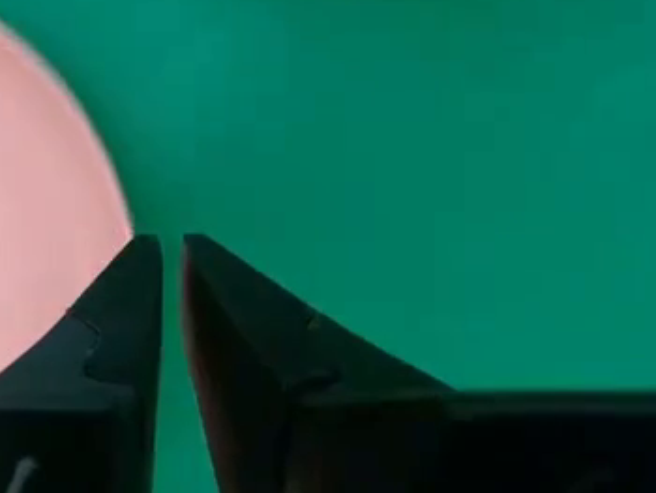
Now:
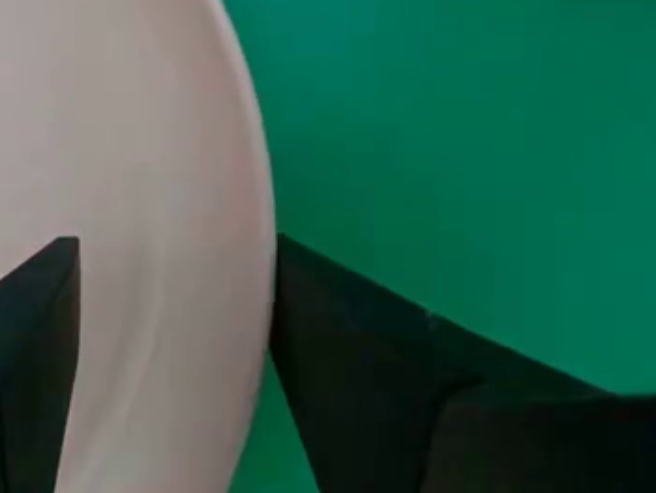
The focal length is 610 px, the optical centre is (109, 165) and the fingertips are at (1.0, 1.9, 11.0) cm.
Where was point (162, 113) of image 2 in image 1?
[68, 173]
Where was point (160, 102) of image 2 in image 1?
[66, 166]
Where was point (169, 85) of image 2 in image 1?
[69, 156]
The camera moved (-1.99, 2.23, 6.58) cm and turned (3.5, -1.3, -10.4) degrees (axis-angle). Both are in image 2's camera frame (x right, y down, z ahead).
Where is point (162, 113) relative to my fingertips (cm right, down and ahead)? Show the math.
In image 1: (68, 173)
Lens distortion: small
Without the rotation = (68, 173) rotated by (-3.5, 1.3, 10.4) degrees = (78, 204)
Shift in y = 204 − 113 = 91 px
Pixels from centre = 204 − 165 = 39 px
Depth = (focal length × move down − pixels from centre × move ahead) / shift = (610 × 2.23 − 39 × 6.58) / 91 = (1360.3 − 256.62) / 91 = 1103.68 / 91 = 12.1 cm
Right of the camera = (x − centre x) × depth / focal length = (162 − 109) × 12.1 / 610 = 1.1 cm
Down from the camera = (y − centre y) × depth / focal length = (113 − 165) × 12.1 / 610 = -1.0 cm
Offset = (right, down, depth) − fingertips = (1.1, -1.0, 12.1) − (1.0, 1.9, 11.0) = (0.1, -2.9, 1.1) cm
Between the fingers? no
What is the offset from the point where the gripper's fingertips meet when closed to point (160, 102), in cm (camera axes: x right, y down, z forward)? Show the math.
In image 1: (66, 166)
Lens distortion: small
Without the rotation = (66, 166) rotated by (-3.5, 1.3, 10.4) degrees = (77, 197)
Shift in y = 197 − 102 = 95 px
Pixels from centre = 197 − 165 = 32 px
Depth = (focal length × move down − pixels from centre × move ahead) / shift = (610 × 2.23 − 32 × 6.58) / 95 = (1360.3 − 210.56) / 95 = 1149.74 / 95 = 12.1 cm
Right of the camera = (x − centre x) × depth / focal length = (160 − 109) × 12.1 / 610 = 1.0 cm
Down from the camera = (y − centre y) × depth / focal length = (102 − 165) × 12.1 / 610 = -1.2 cm
Offset = (right, down, depth) − fingertips = (1.0, -1.2, 12.1) − (1.0, 1.9, 11.0) = (0.0, -3.1, 1.1) cm
Between the fingers? no
